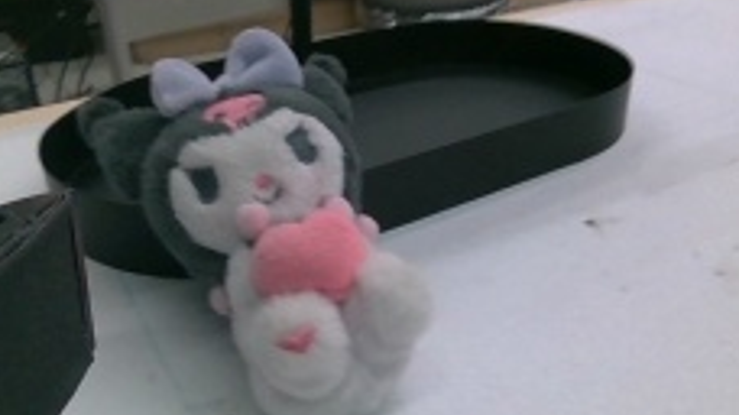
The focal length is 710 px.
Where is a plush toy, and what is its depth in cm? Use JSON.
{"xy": [234, 166], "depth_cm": 19.1}
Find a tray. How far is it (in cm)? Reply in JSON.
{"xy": [487, 95], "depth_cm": 40.3}
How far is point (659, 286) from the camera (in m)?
0.243
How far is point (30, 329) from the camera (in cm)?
7.6
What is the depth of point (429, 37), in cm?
44.0
